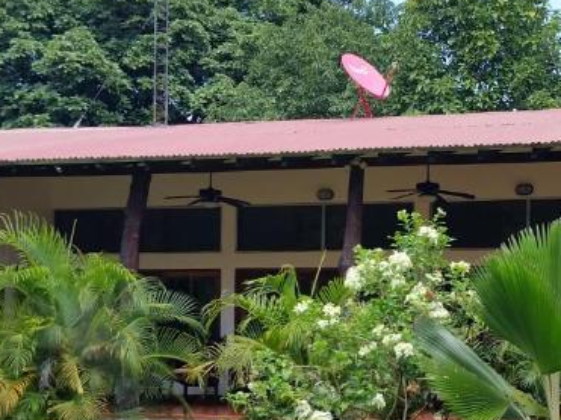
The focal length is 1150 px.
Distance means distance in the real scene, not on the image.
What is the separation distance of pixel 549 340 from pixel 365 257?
182cm

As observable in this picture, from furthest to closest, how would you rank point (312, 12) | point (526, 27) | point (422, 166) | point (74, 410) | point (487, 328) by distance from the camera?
point (312, 12)
point (526, 27)
point (422, 166)
point (74, 410)
point (487, 328)

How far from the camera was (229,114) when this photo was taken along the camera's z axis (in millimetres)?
26496

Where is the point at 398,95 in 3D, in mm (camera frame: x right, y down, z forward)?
(2373, -2285, 23039)

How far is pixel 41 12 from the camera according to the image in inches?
1176

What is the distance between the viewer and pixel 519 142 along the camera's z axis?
37.0 ft

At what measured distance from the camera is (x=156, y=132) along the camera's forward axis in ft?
53.2

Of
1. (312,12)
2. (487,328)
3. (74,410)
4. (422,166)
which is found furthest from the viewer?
(312,12)

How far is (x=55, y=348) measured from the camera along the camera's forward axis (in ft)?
38.8

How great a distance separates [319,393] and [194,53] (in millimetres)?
21829

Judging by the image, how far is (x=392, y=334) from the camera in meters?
8.86

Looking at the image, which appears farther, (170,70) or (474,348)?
(170,70)

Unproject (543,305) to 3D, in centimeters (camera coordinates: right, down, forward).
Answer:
(194, 71, 831)

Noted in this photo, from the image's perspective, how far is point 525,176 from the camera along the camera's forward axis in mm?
14077

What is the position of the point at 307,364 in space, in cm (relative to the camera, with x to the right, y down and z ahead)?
(24, 135, 996)

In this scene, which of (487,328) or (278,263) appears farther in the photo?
(278,263)

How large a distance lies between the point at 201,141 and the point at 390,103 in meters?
9.74

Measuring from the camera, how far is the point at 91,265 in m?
12.0

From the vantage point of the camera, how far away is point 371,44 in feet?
83.5

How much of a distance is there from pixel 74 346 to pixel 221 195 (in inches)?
138

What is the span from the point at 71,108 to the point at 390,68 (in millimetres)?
9629

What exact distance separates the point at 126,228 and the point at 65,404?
2536 mm
